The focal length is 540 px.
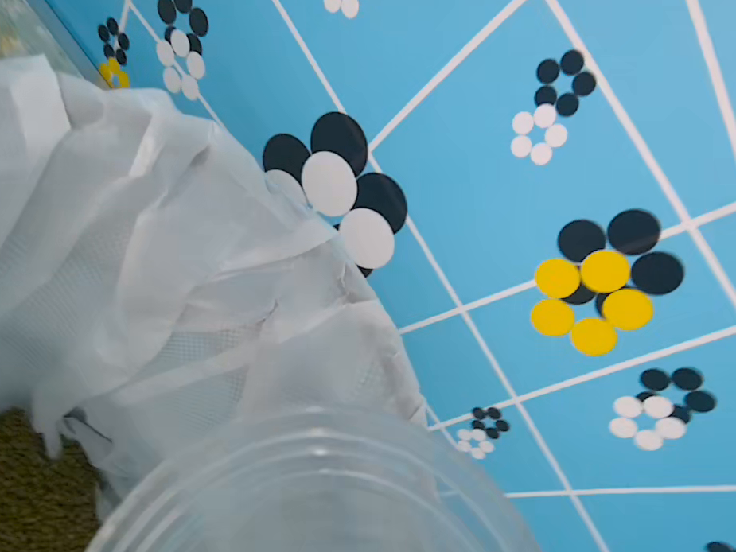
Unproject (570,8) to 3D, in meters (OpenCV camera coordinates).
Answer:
(0.122, -0.151, 0.367)

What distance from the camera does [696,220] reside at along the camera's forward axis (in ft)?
1.266

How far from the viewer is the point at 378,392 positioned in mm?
238

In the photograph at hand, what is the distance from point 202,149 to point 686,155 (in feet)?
1.022

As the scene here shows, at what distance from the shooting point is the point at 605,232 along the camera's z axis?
414 mm

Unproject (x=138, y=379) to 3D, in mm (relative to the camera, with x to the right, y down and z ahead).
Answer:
(-138, 59, 304)

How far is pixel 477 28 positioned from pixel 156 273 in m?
0.276

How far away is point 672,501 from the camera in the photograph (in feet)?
1.606

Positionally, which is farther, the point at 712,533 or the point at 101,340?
the point at 712,533

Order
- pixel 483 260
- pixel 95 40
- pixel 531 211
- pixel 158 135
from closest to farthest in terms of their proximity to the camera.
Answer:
pixel 158 135 < pixel 531 211 < pixel 483 260 < pixel 95 40

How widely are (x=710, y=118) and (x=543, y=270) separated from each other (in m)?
0.137

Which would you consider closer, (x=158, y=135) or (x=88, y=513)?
(x=158, y=135)

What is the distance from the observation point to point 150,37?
1.631ft

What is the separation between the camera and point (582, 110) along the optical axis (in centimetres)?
38.8

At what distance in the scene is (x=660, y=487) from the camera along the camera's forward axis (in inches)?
19.20

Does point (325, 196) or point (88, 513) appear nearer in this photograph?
point (88, 513)

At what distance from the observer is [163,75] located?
51.0 centimetres

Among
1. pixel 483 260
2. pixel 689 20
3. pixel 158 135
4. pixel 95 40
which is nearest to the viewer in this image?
pixel 158 135

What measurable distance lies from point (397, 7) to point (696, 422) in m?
0.377

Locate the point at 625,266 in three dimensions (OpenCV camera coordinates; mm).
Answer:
(185, -3, 418)

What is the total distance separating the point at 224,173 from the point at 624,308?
33.8 centimetres

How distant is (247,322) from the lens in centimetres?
25.5

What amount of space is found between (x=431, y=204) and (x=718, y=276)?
8.02 inches
